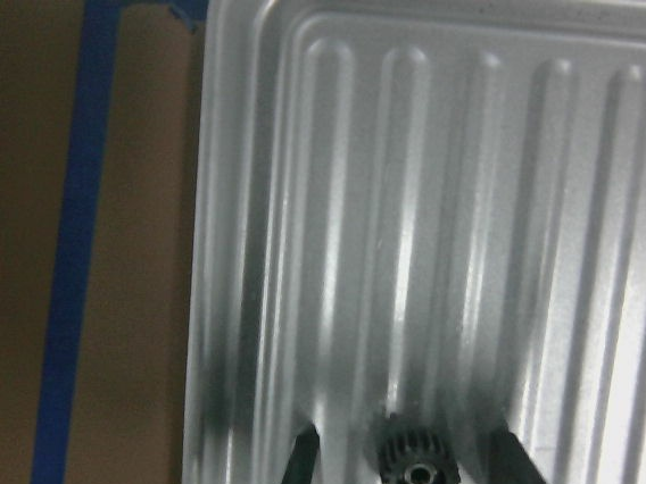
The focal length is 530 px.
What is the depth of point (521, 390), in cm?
15.1
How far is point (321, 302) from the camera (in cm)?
14.9
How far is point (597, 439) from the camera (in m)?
0.152
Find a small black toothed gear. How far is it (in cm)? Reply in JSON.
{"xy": [417, 466], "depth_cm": 14.4}
